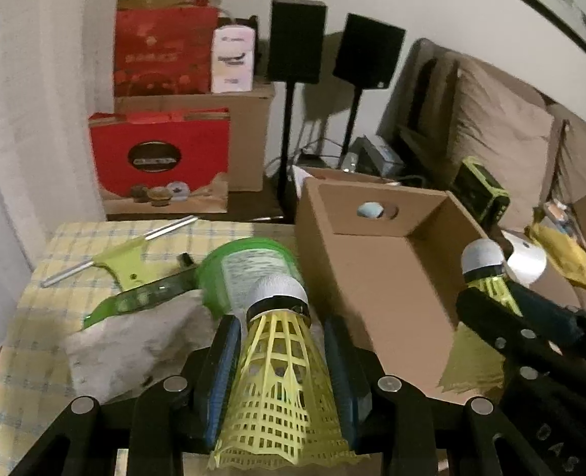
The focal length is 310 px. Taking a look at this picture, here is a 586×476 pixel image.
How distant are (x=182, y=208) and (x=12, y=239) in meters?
0.424

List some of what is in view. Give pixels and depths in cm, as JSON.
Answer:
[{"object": "crumpled grey rag", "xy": [130, 344], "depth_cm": 21.1}, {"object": "cardboard box", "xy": [391, 283], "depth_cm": 39.9}, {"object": "metal rod", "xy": [120, 252], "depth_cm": 34.3}, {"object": "green-lidded tub", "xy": [247, 273], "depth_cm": 25.0}]

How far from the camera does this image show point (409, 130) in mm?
1045

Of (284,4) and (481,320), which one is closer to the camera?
(481,320)

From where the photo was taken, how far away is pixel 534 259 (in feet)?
2.136

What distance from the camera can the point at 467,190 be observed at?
2.097 feet

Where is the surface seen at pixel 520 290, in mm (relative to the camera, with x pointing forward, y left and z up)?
(138, -126, -28)

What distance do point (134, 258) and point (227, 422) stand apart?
1.025 ft

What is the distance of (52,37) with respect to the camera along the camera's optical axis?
11.18 inches

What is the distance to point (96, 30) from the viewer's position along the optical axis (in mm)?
449

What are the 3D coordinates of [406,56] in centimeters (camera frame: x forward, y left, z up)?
(97.1, -42.6, 67.3)

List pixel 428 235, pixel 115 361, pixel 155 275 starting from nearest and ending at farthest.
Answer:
1. pixel 115 361
2. pixel 155 275
3. pixel 428 235

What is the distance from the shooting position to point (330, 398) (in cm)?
8.9

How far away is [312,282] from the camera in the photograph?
0.347 m

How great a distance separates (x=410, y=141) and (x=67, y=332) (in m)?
1.036

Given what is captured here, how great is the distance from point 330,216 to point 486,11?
1.190 meters

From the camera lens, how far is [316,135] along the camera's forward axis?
1165 millimetres

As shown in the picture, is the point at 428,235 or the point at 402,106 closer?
the point at 428,235
